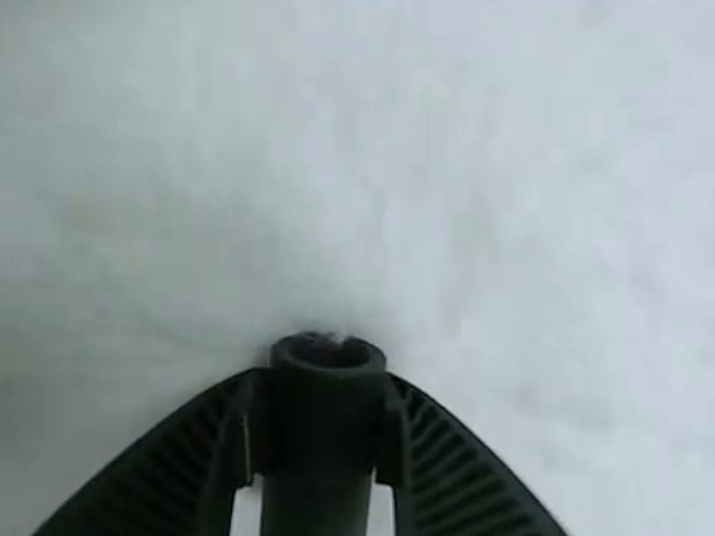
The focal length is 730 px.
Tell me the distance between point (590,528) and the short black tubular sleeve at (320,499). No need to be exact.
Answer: 6 cm
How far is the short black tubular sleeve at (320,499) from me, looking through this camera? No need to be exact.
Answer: 13 cm
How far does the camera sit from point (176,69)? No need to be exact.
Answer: 13 cm
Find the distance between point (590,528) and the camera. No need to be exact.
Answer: 15 cm
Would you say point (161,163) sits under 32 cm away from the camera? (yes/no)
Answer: Yes
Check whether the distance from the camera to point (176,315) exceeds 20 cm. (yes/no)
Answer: No
